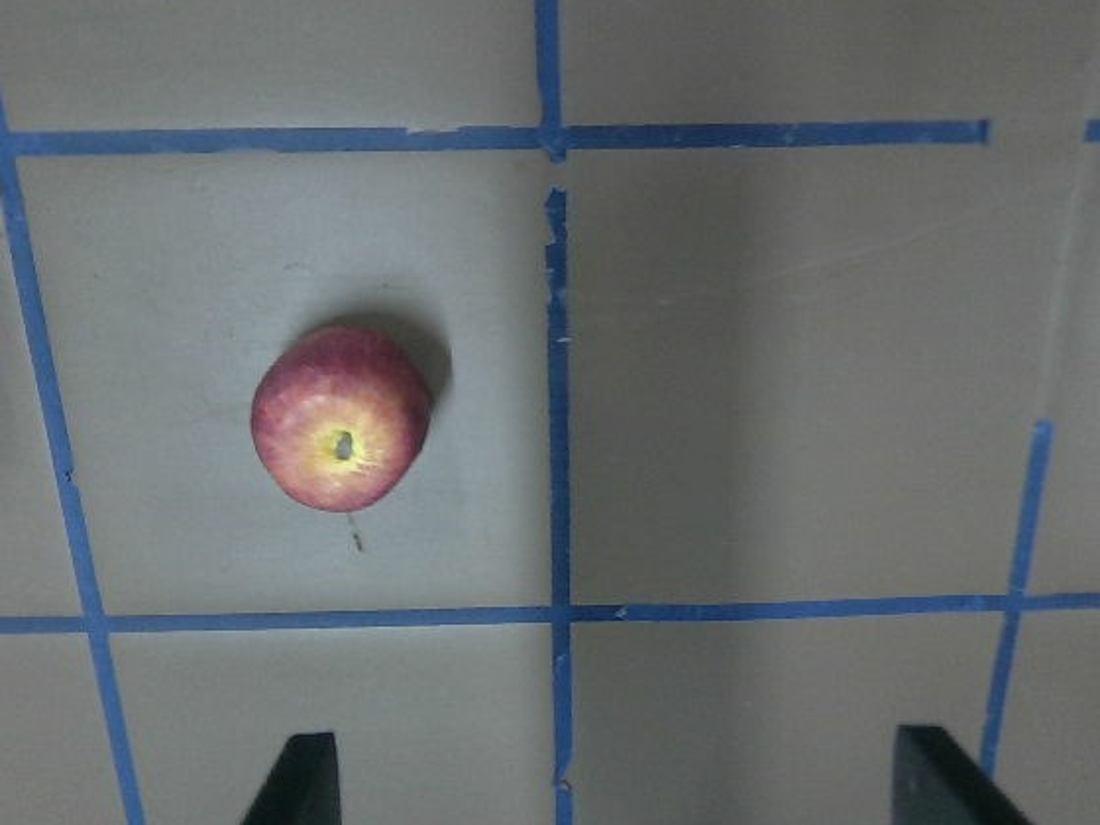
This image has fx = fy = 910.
Does the red apple at (340,409) measure less than 4 cm from side to side?
No

For this image, determine the depth of the red apple at (340,409). [cm]
37 cm

